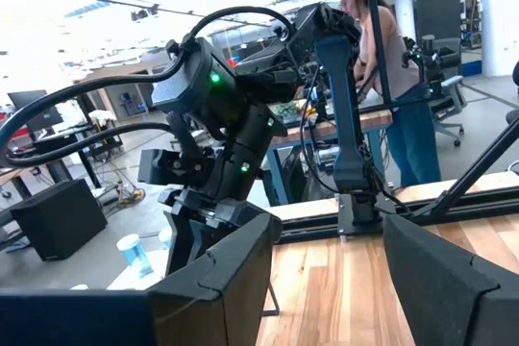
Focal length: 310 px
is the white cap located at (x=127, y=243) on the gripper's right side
No.

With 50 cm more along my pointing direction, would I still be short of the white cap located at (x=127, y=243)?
No.

